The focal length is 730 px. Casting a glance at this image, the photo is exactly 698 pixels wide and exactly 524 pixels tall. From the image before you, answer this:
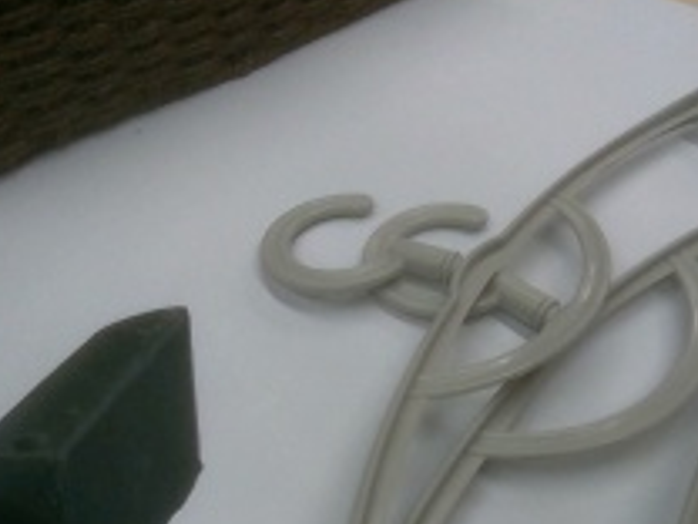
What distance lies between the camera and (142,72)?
0.358 meters

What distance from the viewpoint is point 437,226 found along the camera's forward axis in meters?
0.298

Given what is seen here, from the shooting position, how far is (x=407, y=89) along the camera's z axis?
1.240ft

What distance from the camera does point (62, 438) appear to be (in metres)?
0.068

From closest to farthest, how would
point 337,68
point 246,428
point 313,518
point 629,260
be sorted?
point 313,518 < point 246,428 < point 629,260 < point 337,68

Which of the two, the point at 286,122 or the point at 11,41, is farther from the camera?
the point at 286,122

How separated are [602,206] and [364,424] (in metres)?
0.146

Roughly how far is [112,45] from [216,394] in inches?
7.26

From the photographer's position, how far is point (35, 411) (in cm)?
7.3

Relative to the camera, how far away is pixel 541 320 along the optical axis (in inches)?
9.83

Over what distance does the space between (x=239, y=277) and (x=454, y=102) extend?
0.151m

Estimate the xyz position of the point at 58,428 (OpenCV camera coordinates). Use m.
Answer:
(-0.027, 0.016, 0.070)

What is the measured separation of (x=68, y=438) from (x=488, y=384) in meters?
0.175

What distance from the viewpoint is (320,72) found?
1.289 ft

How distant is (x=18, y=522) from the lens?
0.066 metres

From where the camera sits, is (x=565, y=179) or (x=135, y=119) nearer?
(x=565, y=179)

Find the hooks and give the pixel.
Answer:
(387, 253)

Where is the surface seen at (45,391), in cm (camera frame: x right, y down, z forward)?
(-3.1, 1.3, 7.7)
